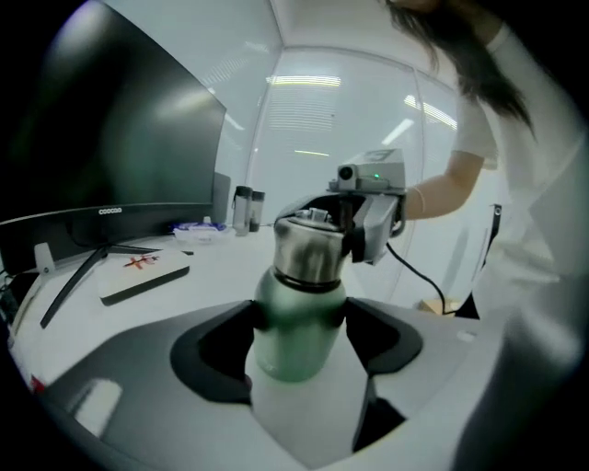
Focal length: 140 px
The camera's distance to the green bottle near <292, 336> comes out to 86 millimeters.
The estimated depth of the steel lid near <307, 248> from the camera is 82 millimeters.
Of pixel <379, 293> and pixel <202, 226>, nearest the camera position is pixel <202, 226>.
